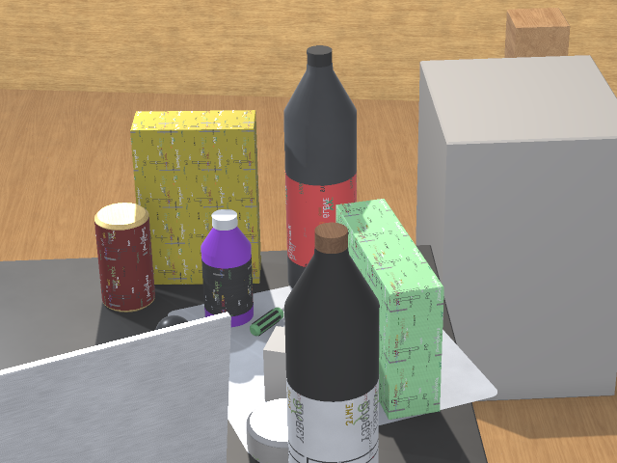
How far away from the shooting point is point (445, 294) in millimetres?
3046

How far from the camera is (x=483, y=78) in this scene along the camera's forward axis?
3.173 metres

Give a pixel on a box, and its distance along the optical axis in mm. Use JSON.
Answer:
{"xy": [195, 184], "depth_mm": 1741}

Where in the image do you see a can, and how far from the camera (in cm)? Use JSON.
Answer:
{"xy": [124, 257], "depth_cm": 171.1}

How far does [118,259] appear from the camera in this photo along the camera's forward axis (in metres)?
1.712

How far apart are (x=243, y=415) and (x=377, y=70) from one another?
320.1 cm

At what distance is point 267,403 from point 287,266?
31.8 centimetres

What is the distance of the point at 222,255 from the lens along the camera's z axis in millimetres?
1672

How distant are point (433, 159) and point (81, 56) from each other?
1.991m

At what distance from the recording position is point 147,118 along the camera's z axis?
5.707ft

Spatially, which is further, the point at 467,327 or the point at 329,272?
the point at 467,327

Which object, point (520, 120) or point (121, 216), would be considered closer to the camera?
point (121, 216)

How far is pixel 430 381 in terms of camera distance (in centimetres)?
153.5

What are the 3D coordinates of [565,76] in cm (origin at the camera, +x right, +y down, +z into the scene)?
(57.4, -34.6, 317.6)

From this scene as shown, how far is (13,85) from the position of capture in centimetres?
483.1

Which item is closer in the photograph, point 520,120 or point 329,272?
point 329,272

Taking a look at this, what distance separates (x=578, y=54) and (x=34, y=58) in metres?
1.802

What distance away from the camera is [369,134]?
14.652ft

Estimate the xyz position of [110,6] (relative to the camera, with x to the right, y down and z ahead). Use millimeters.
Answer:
(-649, -738, 4657)
